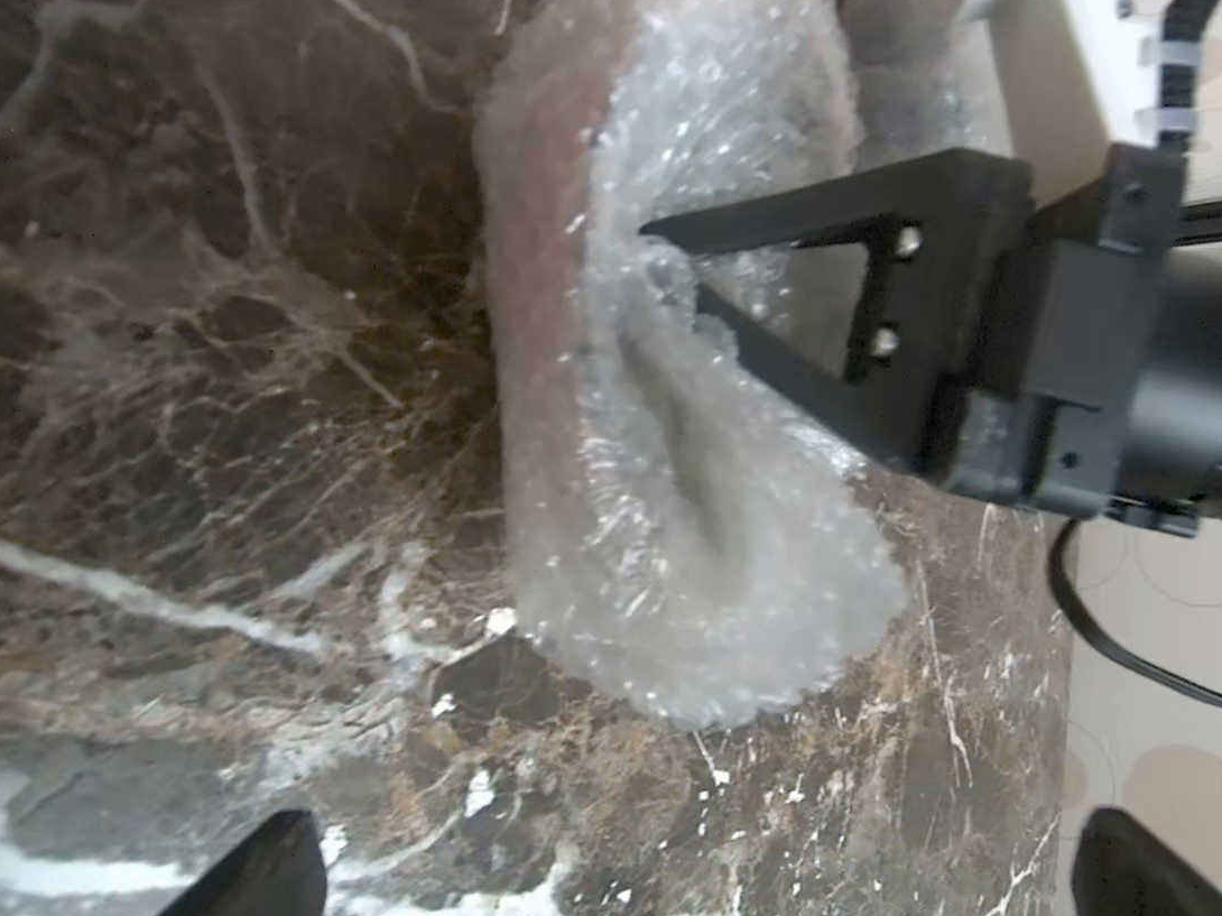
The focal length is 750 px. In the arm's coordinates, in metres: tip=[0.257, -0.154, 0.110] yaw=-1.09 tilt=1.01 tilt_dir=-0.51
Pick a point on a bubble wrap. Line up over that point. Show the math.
Bubble wrap: at (700, 558)
Where the gripper would land: (307, 696)
Error right in the image ≈ 0.043 m
Error up in the image ≈ 0.027 m
Image right, in the arm's axes = (cos(yaw), sin(yaw)) = (cos(-1.09), sin(-1.09)) = (0.462, -0.887)
Image up, in the arm's axes = (-sin(yaw), cos(yaw)) = (0.887, 0.462)
Move = error right * image right + error up * image up = 0.043 * (0.462, -0.887) + 0.027 * (0.887, 0.462) = (0.044, -0.026) m
New position = tip + move = (0.257, -0.154) + (0.044, -0.026) = (0.301, -0.180) m
Distance to move = sqrt(0.044^2 + (-0.026)^2) = 0.051 m
Lined up before the move (within 0.02 m)? 0.051 >= 0.02, so no
